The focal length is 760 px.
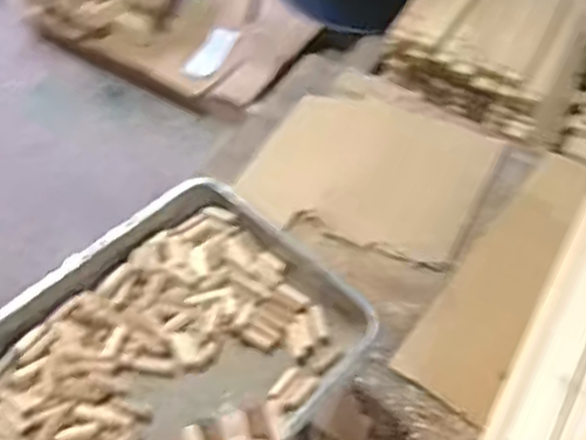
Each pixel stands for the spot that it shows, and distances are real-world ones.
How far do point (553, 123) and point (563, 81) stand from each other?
0.338 ft

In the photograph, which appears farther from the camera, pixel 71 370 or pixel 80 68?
pixel 80 68

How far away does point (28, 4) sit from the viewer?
218.1cm

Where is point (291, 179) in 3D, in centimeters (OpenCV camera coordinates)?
(0.0, -5.6, 106.0)

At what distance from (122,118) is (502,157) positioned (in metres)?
1.257

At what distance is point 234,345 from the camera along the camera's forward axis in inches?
31.88

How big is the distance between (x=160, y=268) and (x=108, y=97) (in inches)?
55.96

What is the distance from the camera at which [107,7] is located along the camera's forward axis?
219.0 cm

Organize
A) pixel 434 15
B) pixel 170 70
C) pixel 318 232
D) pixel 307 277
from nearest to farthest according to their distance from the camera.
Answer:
pixel 307 277 → pixel 318 232 → pixel 434 15 → pixel 170 70

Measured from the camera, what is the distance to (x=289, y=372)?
0.803m

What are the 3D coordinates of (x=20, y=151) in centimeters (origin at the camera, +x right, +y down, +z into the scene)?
(-70.5, -17.7, 203.7)

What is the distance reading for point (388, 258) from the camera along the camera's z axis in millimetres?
1018

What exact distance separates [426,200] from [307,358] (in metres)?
0.363

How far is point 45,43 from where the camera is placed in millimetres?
2279

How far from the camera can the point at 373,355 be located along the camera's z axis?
918mm

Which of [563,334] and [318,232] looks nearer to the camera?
[563,334]

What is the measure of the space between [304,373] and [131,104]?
58.81 inches

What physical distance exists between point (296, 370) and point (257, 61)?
1466 millimetres

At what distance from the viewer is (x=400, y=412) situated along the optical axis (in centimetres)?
87.5

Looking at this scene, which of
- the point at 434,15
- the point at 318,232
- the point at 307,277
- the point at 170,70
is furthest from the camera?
the point at 170,70

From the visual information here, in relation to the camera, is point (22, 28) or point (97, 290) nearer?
point (97, 290)

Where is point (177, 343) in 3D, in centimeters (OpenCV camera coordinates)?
(-12.0, 12.9, 80.2)

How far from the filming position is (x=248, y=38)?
6.892ft
